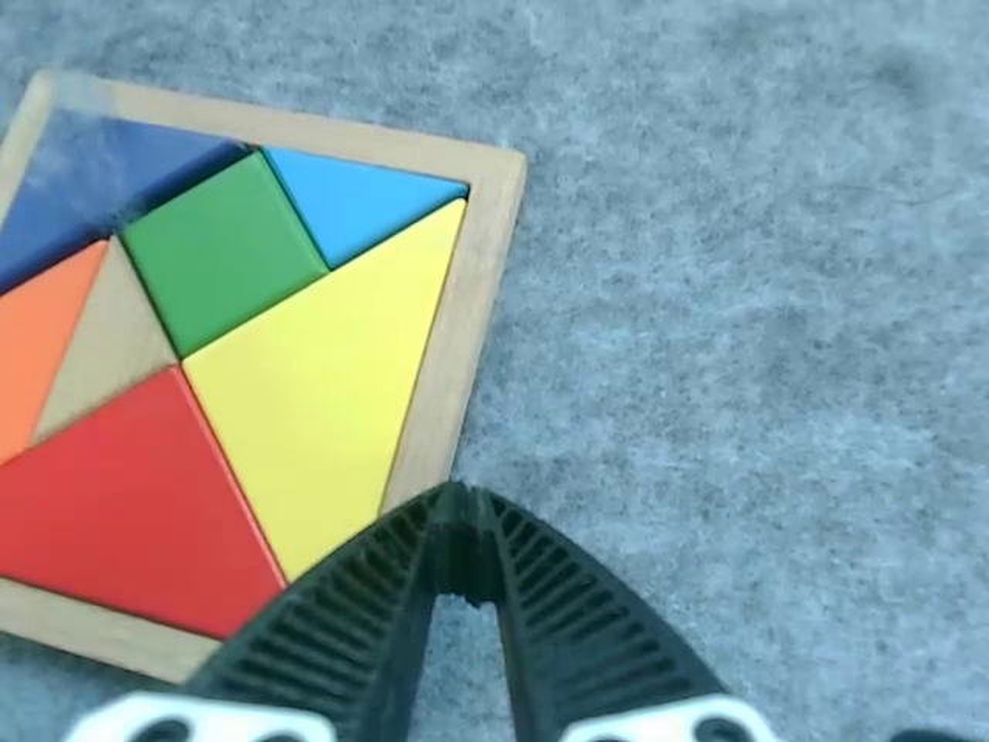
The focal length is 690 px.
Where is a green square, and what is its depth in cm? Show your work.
Position in the image: (224, 251)
Opposite edges: (151, 294), (294, 212)
Size in the image = sqrt((294 - 151)^2 + (294 - 212)^2) = 165 px
Physical size: about 3.4 cm
Depth = focal length * physical size / size in the image = 690 * 3.4 / 165 = 14.2 cm
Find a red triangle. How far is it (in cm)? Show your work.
Position in the image: (125, 513)
Opposite edges: (34, 584), (236, 483)
Size in the image = sqrt((236 - 34)^2 + (584 - 483)^2) = 226 px
Physical size: about 4.3 cm
Depth = focal length * physical size / size in the image = 690 * 4.3 / 226 = 13.1 cm
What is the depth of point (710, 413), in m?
0.141
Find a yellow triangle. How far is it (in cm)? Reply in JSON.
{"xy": [303, 390], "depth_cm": 13.9}
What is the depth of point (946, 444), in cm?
13.7
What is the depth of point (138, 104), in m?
0.158
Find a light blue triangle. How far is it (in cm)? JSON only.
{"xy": [351, 204], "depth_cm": 14.9}
